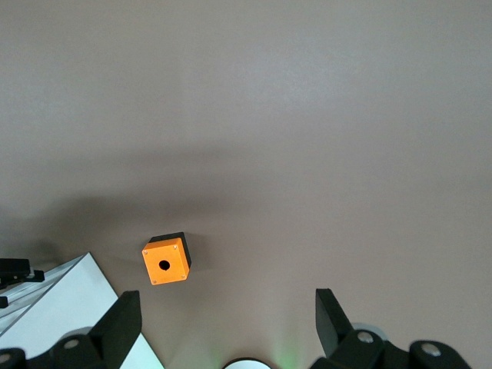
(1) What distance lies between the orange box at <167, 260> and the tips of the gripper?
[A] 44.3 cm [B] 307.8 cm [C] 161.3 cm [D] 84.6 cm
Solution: A
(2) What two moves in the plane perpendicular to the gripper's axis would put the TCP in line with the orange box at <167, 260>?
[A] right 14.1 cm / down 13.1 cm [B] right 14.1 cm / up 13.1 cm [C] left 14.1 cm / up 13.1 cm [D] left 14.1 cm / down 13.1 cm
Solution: D
